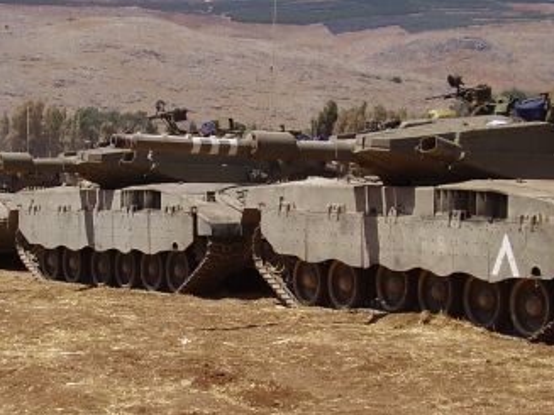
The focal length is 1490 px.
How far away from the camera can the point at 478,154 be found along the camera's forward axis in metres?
17.4

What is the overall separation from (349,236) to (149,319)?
8.56ft

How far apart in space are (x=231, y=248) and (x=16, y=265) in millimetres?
8560

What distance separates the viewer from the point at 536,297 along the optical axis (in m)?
15.7

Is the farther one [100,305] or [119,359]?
[100,305]

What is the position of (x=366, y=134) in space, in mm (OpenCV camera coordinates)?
(1096, -892, 18338)

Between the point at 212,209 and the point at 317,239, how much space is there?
2.26 meters

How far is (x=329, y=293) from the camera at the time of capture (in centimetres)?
1887

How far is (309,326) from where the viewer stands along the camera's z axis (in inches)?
663

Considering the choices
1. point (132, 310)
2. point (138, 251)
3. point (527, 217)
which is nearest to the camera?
point (527, 217)

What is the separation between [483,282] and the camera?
53.7ft

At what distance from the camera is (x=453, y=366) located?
13.6m

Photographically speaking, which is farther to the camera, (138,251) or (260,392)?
(138,251)

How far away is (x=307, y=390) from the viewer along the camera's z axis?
1239 cm

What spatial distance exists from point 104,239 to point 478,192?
25.6 ft

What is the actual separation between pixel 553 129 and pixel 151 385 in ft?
23.1

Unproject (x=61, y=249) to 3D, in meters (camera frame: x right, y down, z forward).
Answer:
(-3.47, 0.69, 23.96)

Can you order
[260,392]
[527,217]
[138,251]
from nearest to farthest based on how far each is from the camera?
[260,392], [527,217], [138,251]

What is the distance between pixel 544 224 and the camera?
14922 mm

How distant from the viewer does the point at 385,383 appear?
41.9ft

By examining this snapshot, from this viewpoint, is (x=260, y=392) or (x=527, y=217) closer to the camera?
(x=260, y=392)

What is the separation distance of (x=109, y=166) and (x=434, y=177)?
6639 mm

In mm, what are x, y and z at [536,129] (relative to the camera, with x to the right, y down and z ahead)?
(3006, -907, 17528)
